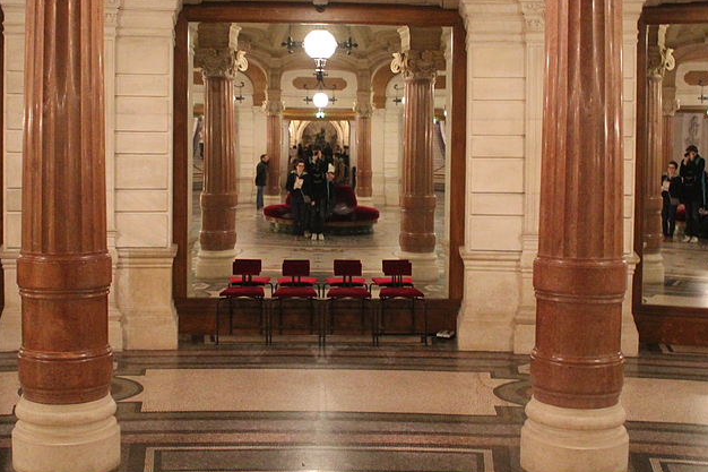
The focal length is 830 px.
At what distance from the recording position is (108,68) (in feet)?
25.0

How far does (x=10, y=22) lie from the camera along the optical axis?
24.4ft

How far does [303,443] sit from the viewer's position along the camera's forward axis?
17.8 ft

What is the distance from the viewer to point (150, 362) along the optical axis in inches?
293

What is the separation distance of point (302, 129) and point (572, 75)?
24.0 m

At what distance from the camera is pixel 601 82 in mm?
4816

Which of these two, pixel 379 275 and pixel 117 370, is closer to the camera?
pixel 117 370

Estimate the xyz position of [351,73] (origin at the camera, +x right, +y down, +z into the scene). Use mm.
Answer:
(-97, -5294, 26789)

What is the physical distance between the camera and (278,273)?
11575mm

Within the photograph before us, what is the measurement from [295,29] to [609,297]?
18587 millimetres

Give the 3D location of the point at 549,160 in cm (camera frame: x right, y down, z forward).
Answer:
(115, -45, 495)

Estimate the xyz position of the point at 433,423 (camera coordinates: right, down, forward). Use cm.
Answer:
(55, 130, 590)

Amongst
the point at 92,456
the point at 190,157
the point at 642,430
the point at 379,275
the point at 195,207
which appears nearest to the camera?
the point at 92,456

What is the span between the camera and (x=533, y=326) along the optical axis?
26.1 feet

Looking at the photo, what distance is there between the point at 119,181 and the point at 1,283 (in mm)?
1557

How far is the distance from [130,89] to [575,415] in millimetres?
4989

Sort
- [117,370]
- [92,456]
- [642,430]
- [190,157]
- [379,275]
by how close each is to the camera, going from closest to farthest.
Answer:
[92,456] < [642,430] < [117,370] < [190,157] < [379,275]

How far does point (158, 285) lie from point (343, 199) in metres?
9.69

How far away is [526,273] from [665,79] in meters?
9.29

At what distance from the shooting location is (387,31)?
2106 cm

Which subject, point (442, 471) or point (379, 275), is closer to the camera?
point (442, 471)

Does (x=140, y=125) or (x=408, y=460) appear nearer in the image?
(x=408, y=460)

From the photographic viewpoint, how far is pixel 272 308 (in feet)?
27.9
